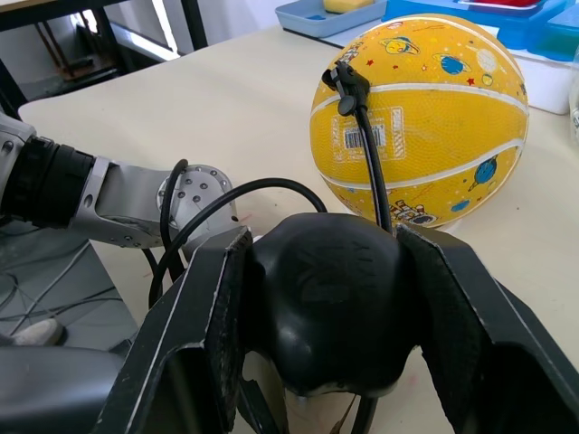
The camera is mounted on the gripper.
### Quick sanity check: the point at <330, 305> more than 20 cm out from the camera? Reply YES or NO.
NO

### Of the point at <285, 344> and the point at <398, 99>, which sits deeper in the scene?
The point at <398, 99>

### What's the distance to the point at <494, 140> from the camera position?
23.4 cm

